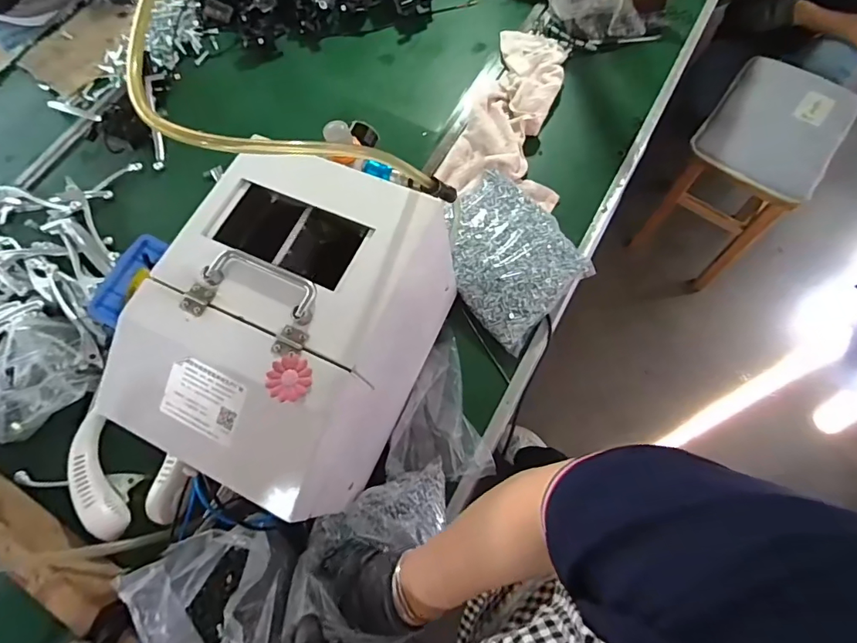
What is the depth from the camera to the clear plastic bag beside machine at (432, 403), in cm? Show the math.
Edges: (454, 336), (388, 479)
True size parallel to the image plane ≈ 21.2 cm
Size in the image = √((454 − 388)² + (479 − 336)²) = 157 px
Focal length ≈ 480 px
Distance = focal length × true size ÷ size in the image = 480 × 21.2 ÷ 157 = 64.8 cm
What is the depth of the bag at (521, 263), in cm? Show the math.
Edges: (452, 203), (556, 309)
True size parallel to the image plane ≈ 22.1 cm
Size in the image = √((556 − 452)² + (309 − 203)²) = 148 px
Distance = focal length × true size ÷ size in the image = 480 × 22.1 ÷ 148 = 71.7 cm
